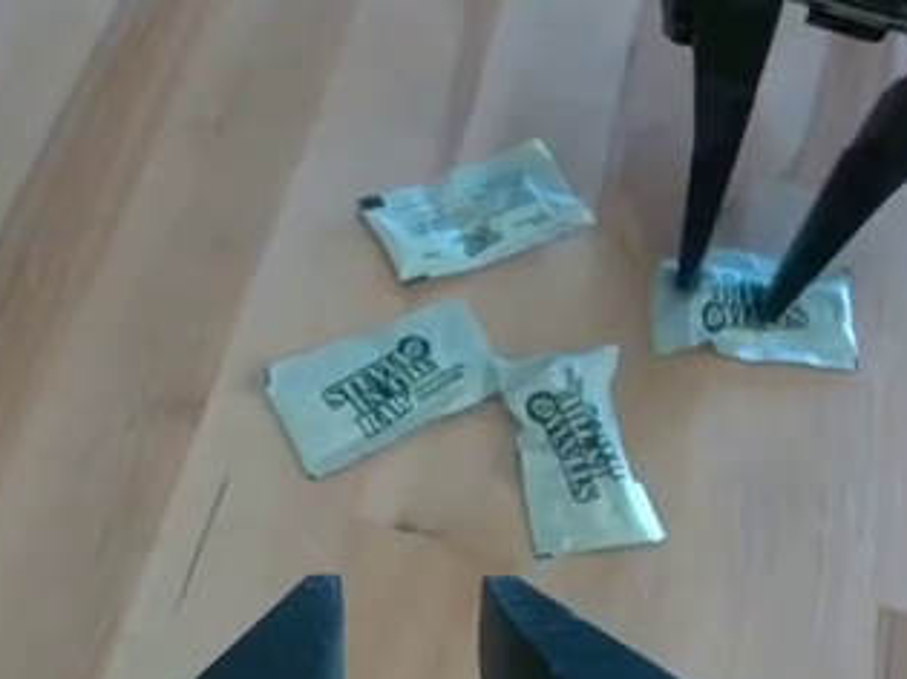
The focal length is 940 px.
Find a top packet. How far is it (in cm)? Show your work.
Location: (709, 315)
Edges: (653, 299), (851, 315)
Size in the image = sqrt((851 - 653)^2 + (315 - 299)^2) = 199 px
Actual size: about 5.6 cm
Depth = focal length * actual size / size in the image = 940 * 5.6 / 199 = 26.5 cm
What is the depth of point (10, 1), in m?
0.31
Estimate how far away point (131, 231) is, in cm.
27.2
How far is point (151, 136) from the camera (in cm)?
28.7
